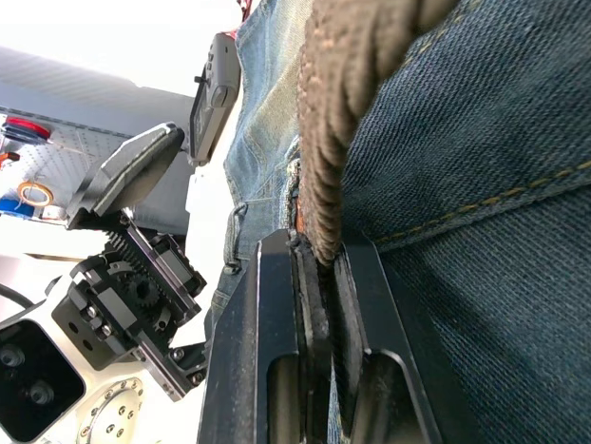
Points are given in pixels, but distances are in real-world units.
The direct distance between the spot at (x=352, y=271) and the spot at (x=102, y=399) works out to 19.3 cm.
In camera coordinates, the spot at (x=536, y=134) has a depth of 7.1 cm.
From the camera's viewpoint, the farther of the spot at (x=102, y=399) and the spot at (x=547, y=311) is the spot at (x=102, y=399).
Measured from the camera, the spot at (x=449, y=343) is 8.3 cm away.
